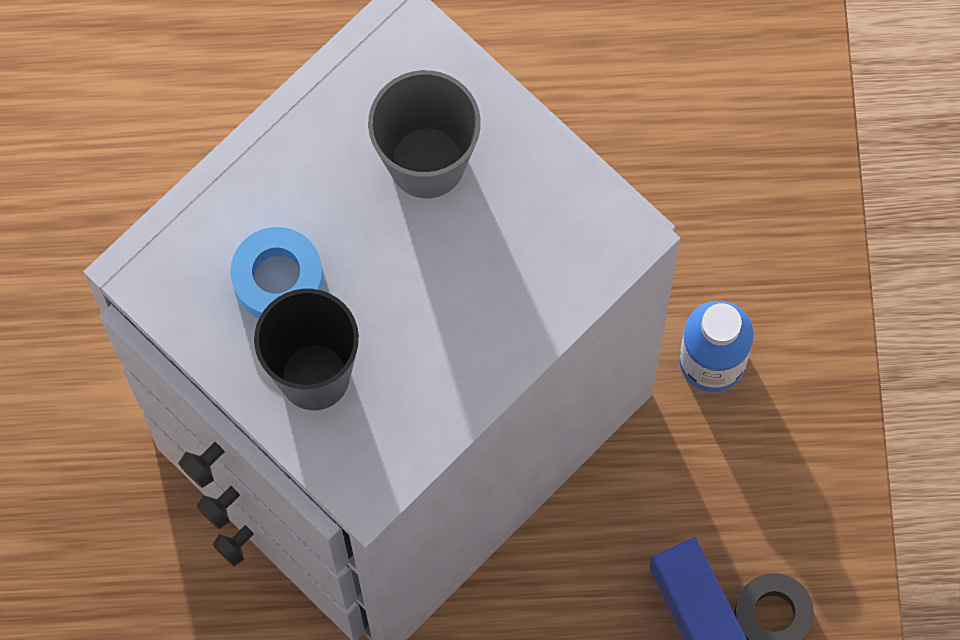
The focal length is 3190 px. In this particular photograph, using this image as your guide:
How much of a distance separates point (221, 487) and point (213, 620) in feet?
0.557

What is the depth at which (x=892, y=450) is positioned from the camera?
3184 millimetres

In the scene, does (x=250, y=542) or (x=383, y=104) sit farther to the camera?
(x=250, y=542)

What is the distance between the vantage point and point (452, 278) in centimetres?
213.2

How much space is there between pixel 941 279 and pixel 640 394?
2.694 feet

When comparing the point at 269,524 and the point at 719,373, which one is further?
the point at 719,373

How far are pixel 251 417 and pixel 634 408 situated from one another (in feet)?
1.625

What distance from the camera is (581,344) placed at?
214.5cm

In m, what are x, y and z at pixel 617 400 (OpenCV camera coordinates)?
(0.105, 0.061, 2.428)

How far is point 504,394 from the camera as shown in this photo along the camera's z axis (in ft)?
6.921

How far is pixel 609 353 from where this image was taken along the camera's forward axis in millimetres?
2253

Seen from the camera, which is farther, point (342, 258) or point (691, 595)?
point (691, 595)

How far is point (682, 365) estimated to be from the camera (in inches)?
99.55

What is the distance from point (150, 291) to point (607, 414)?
1.484 ft

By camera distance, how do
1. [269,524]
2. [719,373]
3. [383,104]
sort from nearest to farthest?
1. [383,104]
2. [269,524]
3. [719,373]

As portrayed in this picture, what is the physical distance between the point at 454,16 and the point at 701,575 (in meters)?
0.517

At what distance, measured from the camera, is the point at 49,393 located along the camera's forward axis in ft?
8.342

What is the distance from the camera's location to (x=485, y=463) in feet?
7.195

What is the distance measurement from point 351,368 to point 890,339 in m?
1.273

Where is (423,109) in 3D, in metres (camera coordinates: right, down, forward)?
(-0.038, -0.141, 2.132)

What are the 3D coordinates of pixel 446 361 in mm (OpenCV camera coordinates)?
(-22, 28, 2117)

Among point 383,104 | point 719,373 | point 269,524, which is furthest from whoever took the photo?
point 719,373

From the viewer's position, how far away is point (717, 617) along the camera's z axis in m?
2.440
